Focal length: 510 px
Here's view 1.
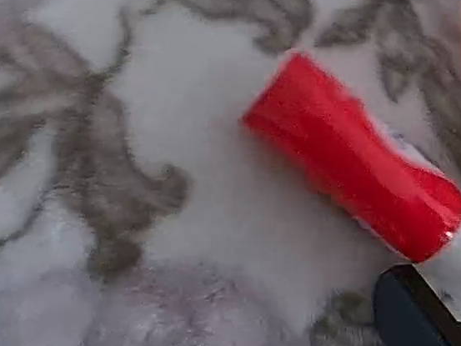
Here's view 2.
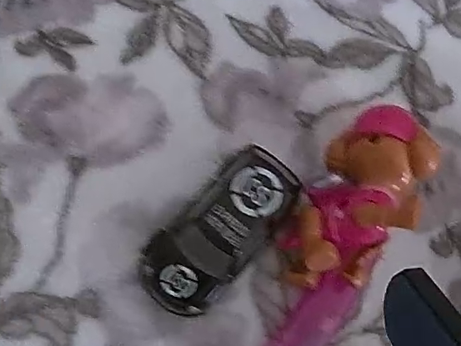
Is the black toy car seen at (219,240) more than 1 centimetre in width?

Yes.

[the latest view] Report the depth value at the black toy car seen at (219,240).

Roughly 17.9 centimetres.

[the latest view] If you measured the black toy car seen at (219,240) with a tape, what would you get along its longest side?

Roughly 7.0 centimetres.

